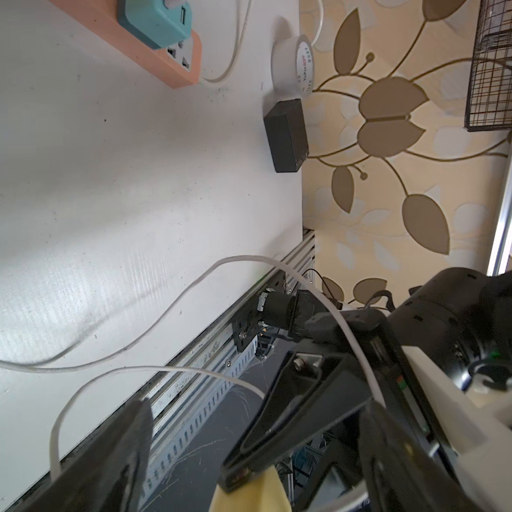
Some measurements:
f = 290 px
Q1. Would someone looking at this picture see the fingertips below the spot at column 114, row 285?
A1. yes

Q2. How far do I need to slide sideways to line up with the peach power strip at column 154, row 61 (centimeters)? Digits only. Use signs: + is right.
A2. -9.6

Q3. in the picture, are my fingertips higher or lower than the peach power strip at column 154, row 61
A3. lower

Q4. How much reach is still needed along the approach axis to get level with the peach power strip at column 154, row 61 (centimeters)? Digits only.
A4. 26.2

